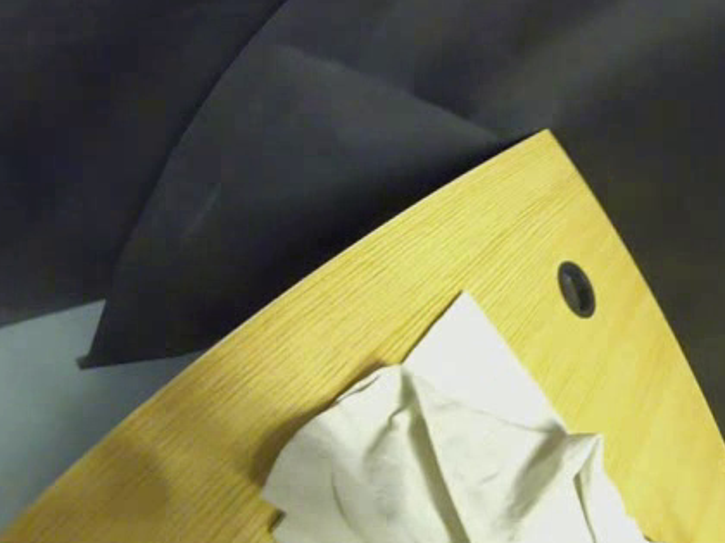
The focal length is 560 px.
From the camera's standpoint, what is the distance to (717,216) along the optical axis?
0.39m

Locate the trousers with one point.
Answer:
[458, 493]

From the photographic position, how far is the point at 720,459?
1.496 feet

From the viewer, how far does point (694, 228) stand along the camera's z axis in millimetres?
416

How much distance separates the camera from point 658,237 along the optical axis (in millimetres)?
451

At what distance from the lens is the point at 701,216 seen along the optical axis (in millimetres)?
406

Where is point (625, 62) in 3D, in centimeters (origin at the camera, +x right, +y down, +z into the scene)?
(20.1, -20.9, 39.1)

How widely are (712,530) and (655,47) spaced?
51.2 centimetres

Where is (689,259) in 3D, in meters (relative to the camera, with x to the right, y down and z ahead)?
(0.286, -0.026, 0.433)

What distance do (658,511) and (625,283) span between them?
0.24 meters

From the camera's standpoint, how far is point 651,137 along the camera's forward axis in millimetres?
409

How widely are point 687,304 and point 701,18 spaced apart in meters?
0.30

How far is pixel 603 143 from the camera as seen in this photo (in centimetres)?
45.0

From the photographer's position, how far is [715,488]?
0.43 m
